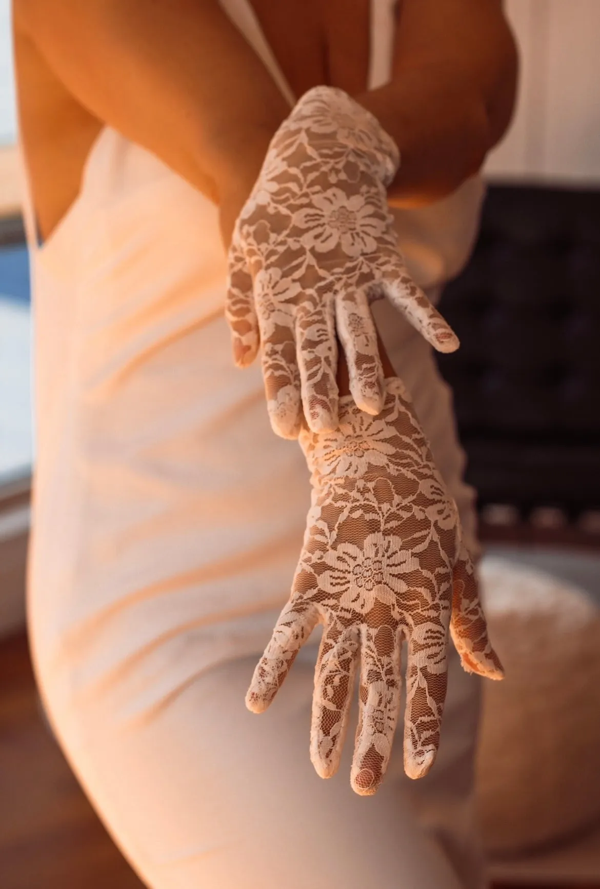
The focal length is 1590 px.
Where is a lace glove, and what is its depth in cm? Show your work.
Location: (378, 592)
Endpoints: (371, 791), (392, 379)
Span in the image = √((392 − 371)² + (791 − 379)²) = 413 px
Physical span ≈ 20.5 cm
Distance = focal length × physical span ÷ span in the image = 1590 × 20.5 ÷ 413 = 78.9 cm
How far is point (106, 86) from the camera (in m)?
0.94
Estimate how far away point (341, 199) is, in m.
0.84
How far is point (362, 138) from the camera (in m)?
0.88
